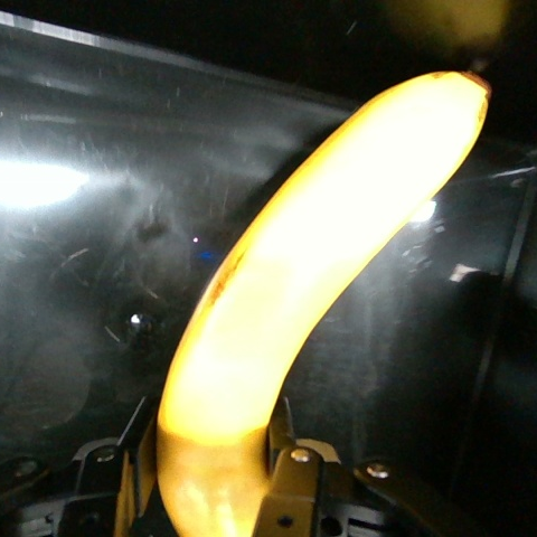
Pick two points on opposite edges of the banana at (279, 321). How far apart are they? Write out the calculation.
True span ≈ 16.0 cm
Edge pixels: (169, 515), (420, 76)
Apparent span = √((420 - 169)² + (515 - 76)²) = 506 px
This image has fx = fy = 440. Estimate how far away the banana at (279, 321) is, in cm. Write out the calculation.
Depth = focal length · true span / apparent span = 440 · 16.0 / 506 = 13.9 cm
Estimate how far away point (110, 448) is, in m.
0.121
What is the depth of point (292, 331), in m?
0.135
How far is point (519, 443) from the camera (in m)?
0.168
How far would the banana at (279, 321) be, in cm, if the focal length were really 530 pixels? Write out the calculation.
Depth = focal length · true span / apparent span = 530 · 16.0 / 506 = 16.8 cm
